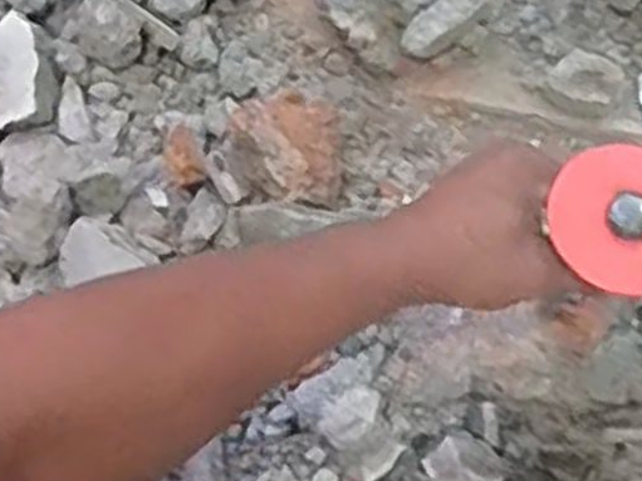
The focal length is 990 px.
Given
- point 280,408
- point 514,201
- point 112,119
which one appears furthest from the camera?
point 112,119

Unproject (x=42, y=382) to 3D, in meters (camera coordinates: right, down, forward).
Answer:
(-0.098, 0.050, 0.353)

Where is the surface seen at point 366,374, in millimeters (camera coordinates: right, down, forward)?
(31, 91, 689)

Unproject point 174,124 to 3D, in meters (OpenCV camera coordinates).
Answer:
(-0.115, -0.090, 0.767)

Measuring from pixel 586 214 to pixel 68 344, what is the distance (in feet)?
0.903

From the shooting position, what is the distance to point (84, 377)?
365 mm

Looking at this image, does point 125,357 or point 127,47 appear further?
point 127,47

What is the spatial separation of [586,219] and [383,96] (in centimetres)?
34.6

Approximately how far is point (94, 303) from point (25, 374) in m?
0.040

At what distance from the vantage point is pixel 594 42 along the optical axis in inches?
33.21

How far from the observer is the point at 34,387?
0.350m

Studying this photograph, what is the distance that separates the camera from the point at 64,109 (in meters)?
0.775

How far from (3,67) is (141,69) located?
0.113 meters

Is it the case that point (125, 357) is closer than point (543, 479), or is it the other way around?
point (125, 357)

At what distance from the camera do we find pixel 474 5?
81.8 cm

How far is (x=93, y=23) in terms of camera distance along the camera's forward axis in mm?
756

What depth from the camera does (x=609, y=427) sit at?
72.9 centimetres

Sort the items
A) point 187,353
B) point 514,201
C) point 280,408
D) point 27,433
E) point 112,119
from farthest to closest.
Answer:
point 112,119 → point 280,408 → point 514,201 → point 187,353 → point 27,433

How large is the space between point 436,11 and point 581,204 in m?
0.354

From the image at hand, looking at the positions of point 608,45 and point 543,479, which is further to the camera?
point 608,45

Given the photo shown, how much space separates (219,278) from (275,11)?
1.558 feet

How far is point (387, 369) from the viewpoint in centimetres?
73.7

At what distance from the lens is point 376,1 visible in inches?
30.59
